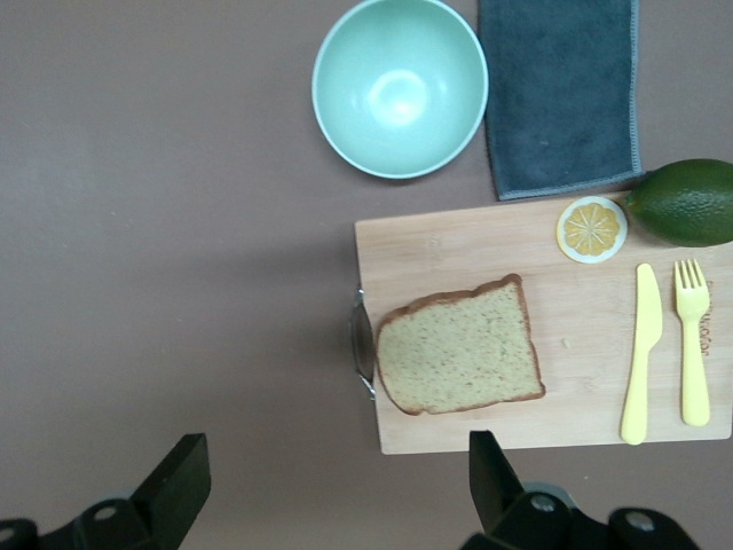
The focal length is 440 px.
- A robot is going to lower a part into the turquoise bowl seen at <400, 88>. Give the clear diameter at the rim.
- 126 millimeters
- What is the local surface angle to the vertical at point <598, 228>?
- 88 degrees
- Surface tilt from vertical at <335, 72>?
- 35 degrees
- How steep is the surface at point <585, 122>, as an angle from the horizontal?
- 2 degrees
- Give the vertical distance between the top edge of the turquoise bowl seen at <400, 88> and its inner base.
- 42 millimeters
